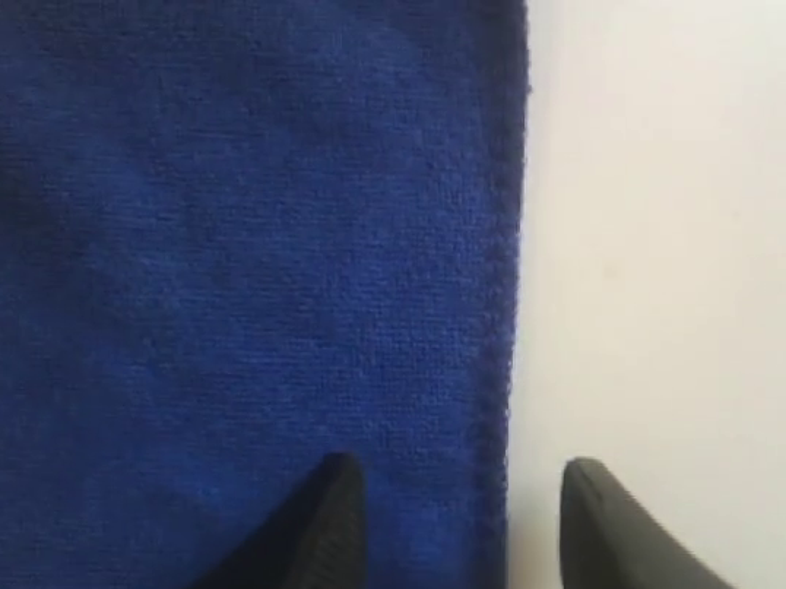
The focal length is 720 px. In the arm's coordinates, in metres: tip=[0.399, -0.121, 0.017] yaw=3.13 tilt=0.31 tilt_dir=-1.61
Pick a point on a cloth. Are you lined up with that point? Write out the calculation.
Cloth: pixel (259, 198)
Going straight down, the gripper lands at: (455, 494)
Offset right in the image: about -0.036 m
Offset up in the image: about 0.053 m
Image right, in the arm's axes = (cos(yaw), sin(yaw)) = (cos(3.13), sin(3.13)) = (-1.000, 0.012)
Image up, in the arm's axes = (-sin(yaw), cos(yaw)) = (-0.012, -1.000)
Move = offset right * image right + offset up * image up = -0.036 * (-1.000, 0.012) + 0.053 * (-0.012, -1.000) = (0.035, -0.053) m
Target = tip + move = (0.399, -0.121) + (0.035, -0.053) = (0.434, -0.174) m
Length of the move = sqrt(0.035^2 + (-0.053)^2) = 0.064 m
Lined up (within 0.02 m)? 0.064 >= 0.02, so no
